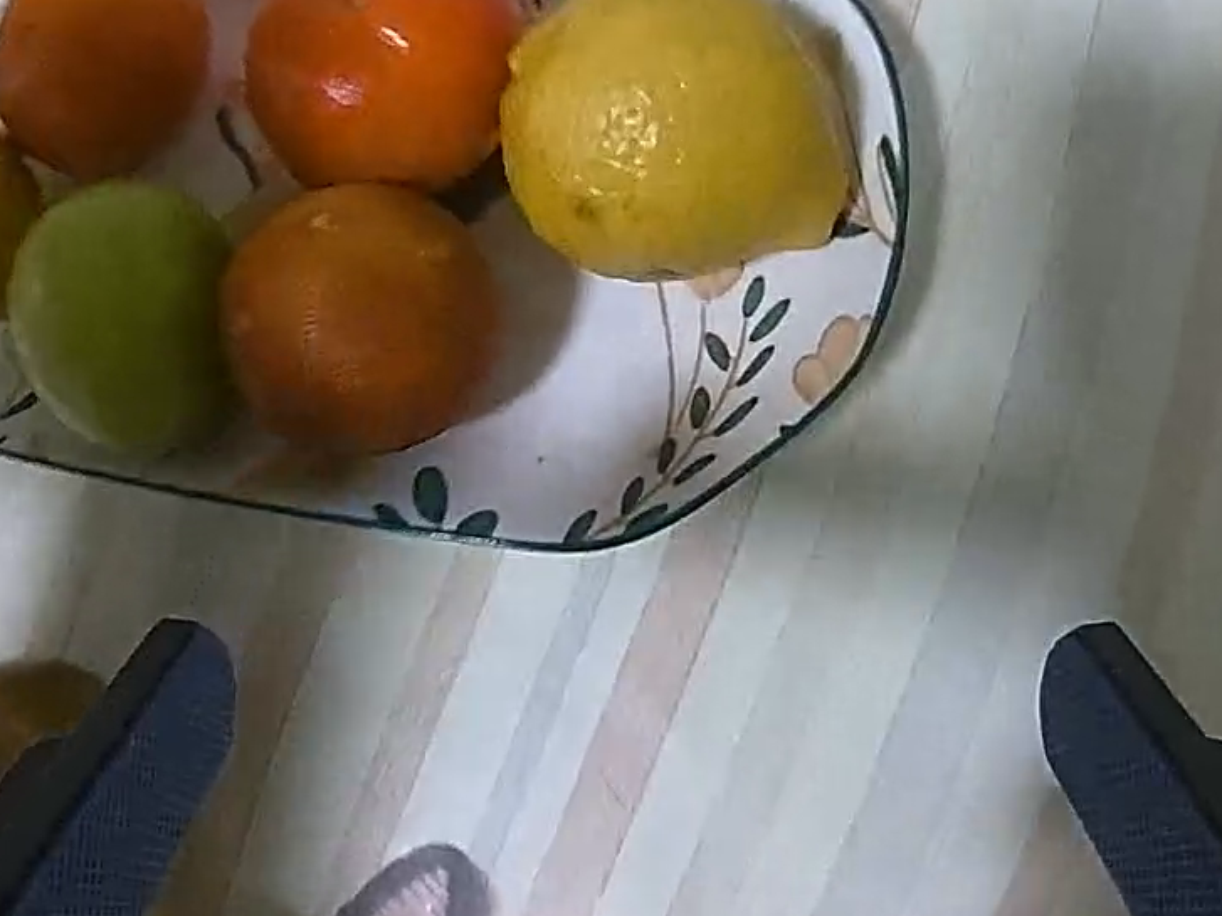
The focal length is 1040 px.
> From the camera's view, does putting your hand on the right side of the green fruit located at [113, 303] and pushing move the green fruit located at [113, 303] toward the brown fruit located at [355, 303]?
no
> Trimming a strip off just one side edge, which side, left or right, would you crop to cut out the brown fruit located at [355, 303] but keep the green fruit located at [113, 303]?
right
